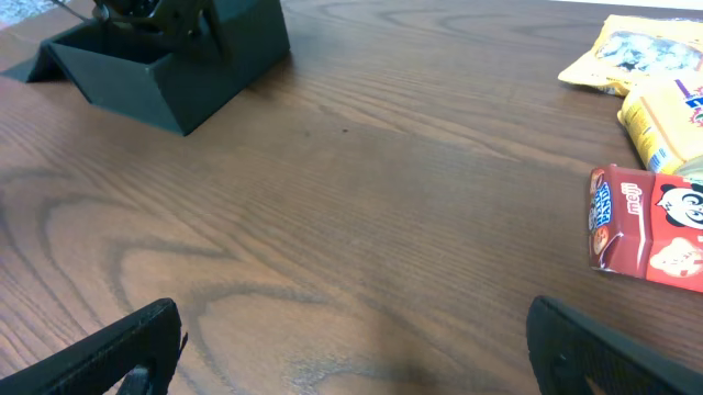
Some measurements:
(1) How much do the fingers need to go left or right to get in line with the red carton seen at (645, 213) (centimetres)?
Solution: Best guess: 17.0 centimetres right.
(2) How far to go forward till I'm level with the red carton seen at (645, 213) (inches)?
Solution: 4.3 inches ahead.
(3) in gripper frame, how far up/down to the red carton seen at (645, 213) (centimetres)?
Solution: Move 2.2 centimetres down.
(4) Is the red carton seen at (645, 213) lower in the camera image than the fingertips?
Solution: No.
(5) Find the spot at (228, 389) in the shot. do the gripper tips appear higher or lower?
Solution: The gripper tips are higher in the shot.
